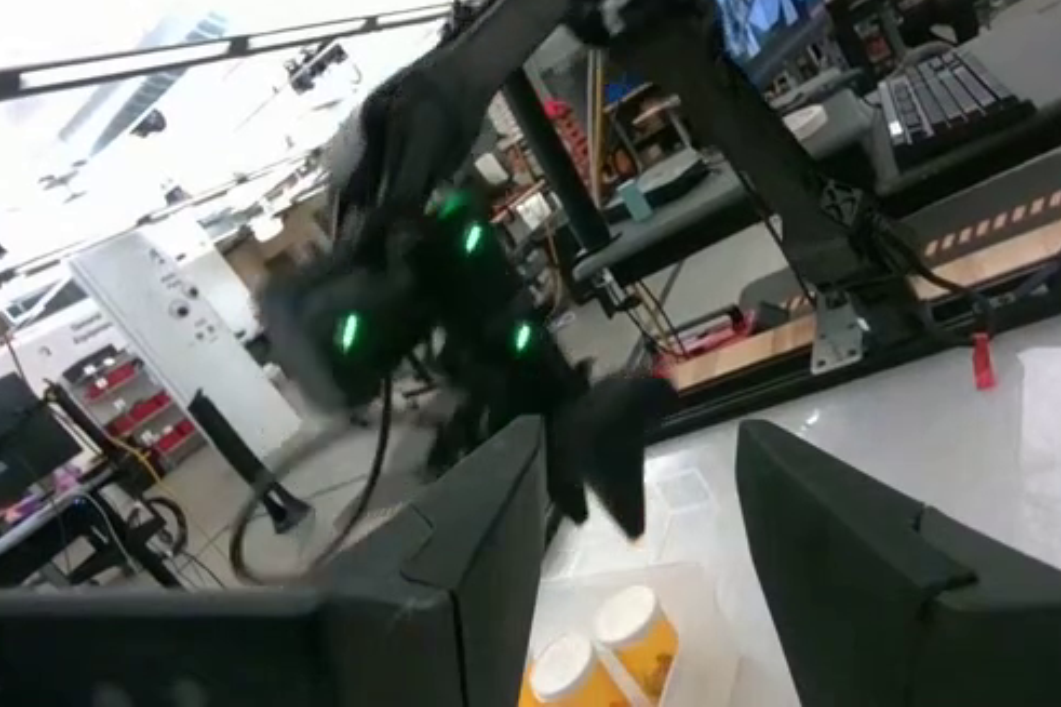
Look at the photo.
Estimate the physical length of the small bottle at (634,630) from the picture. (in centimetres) about 5.6 cm
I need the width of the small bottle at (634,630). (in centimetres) about 3.8 cm
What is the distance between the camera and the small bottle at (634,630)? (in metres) about 0.423 m
